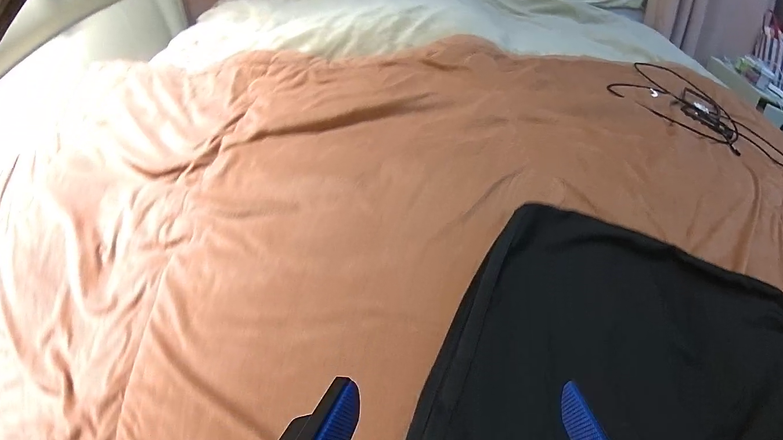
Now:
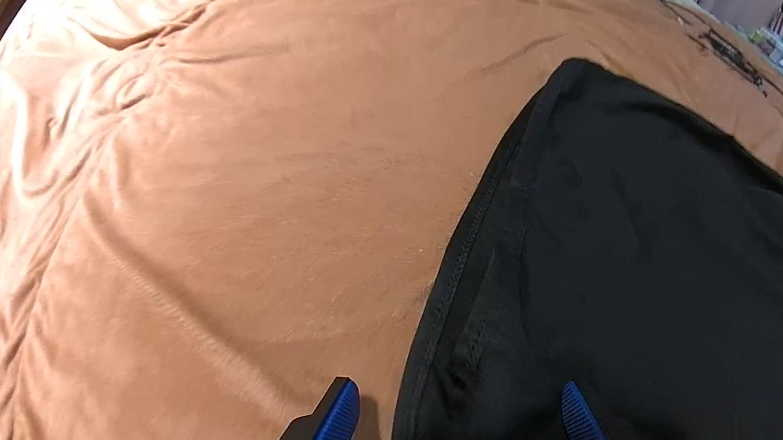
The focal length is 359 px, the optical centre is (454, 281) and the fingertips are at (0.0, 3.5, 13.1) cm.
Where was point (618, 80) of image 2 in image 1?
[566, 215]
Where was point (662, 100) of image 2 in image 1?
[606, 228]
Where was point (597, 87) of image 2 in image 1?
[546, 229]
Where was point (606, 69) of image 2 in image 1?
[557, 205]
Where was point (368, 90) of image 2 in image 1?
[364, 255]
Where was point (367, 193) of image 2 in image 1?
[367, 352]
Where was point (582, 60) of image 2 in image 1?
[533, 205]
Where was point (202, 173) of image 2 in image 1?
[248, 328]
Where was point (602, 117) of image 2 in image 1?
[549, 258]
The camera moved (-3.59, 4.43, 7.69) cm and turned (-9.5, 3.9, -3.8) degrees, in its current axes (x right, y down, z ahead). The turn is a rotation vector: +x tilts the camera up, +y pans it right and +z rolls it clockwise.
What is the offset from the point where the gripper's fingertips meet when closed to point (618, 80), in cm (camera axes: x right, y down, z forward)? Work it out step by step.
In image 1: (566, 215)
Lens distortion: too large to triangulate
Depth by eye ≈ 20.5 cm
Right of the camera ≈ 11.6 cm
Down from the camera ≈ -14.3 cm
Offset = (right, down, depth) - fingertips = (11.6, -14.3, 20.5) - (0.0, 3.5, 13.1) = (11.6, -17.8, 7.4) cm
If I closed now, would that point be between the fingertips? no
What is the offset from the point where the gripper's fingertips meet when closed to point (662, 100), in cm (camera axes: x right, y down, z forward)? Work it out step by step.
In image 1: (606, 228)
Lens distortion: too large to triangulate
Depth by eye ≈ 19.8 cm
Right of the camera ≈ 14.7 cm
Down from the camera ≈ -12.8 cm
Offset = (right, down, depth) - fingertips = (14.7, -12.8, 19.8) - (0.0, 3.5, 13.1) = (14.7, -16.3, 6.7) cm
If I closed now, would that point be between the fingertips? no
